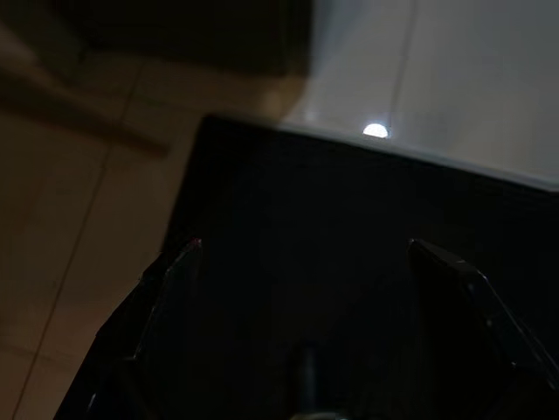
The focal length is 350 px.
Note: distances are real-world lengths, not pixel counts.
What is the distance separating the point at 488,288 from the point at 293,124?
2.290 feet

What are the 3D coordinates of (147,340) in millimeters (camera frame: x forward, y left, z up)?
(70, 27, -26)

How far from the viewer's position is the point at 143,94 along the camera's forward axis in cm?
80.0

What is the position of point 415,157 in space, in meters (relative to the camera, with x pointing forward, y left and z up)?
(0.698, -0.268, 0.107)

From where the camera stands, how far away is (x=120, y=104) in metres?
0.797

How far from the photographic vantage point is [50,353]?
0.672m

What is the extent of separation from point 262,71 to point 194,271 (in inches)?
28.95

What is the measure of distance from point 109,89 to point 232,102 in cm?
29.7

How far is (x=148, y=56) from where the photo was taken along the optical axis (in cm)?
81.7

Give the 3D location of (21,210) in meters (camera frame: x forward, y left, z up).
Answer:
(0.761, 0.574, 0.002)

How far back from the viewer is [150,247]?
0.704 meters

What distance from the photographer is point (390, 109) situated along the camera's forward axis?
726mm

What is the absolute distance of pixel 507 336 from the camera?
68 mm

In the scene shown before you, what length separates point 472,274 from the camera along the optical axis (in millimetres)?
82

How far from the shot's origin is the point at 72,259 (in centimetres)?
72.1

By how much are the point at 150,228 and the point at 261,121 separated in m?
0.326

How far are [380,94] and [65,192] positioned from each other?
2.345ft

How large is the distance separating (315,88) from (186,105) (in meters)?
0.292
